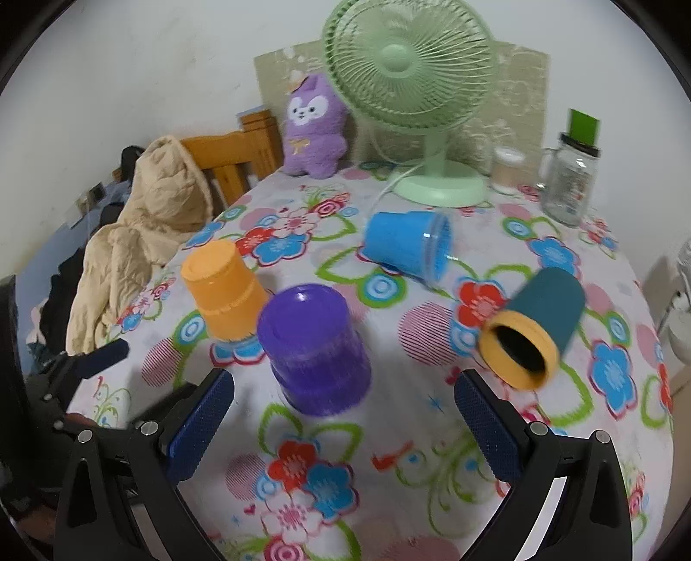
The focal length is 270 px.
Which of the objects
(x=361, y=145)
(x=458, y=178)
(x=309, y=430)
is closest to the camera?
(x=309, y=430)

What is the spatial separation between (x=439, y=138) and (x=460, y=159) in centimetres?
13.6

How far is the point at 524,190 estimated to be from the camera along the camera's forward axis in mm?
386

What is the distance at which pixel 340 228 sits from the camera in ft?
1.12

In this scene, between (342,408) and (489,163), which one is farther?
(489,163)

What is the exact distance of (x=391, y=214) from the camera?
0.25 m

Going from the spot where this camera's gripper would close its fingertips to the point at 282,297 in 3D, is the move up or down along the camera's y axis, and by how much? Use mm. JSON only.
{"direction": "up", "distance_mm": 35}

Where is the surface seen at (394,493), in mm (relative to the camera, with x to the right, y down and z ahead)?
(34, 129, 136)

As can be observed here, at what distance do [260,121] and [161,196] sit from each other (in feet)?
1.03

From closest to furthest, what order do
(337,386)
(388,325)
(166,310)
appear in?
(337,386) → (388,325) → (166,310)

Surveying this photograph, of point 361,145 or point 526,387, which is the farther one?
point 361,145

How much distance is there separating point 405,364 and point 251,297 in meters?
0.14

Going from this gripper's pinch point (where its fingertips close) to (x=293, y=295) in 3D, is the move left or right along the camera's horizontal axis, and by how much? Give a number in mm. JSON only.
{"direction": "left", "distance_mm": 30}

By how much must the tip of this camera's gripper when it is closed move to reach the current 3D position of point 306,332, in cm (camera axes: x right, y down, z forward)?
(-2.0, -1.7, 0.9)

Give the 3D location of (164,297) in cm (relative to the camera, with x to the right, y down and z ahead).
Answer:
(-23.9, 0.3, 29.8)

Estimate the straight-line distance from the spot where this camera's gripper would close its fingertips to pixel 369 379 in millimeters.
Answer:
68

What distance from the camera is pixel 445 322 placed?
8.74 inches

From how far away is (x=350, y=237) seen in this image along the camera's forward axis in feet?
1.07

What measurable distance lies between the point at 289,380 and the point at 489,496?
6.18 inches

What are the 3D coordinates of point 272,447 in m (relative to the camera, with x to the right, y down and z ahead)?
(-0.052, 0.111, 0.167)

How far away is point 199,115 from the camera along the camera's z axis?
1.791 ft

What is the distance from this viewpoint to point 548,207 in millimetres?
320

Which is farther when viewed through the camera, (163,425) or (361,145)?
(361,145)

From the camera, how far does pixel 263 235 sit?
359 millimetres

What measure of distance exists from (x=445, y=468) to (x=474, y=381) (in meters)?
0.10

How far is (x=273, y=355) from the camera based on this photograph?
135 millimetres

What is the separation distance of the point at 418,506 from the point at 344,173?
519 mm
